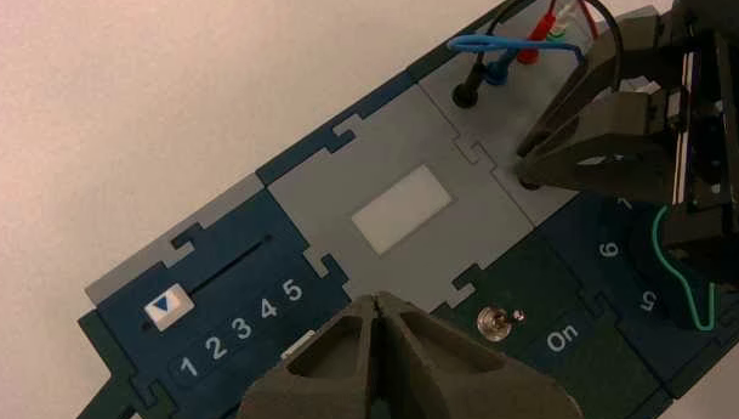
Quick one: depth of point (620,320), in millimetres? 271
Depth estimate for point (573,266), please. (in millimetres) 274
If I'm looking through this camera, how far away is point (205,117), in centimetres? 35.6
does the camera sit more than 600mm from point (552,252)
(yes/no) No
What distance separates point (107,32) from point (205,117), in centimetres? 9.4
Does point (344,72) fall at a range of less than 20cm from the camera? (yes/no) No
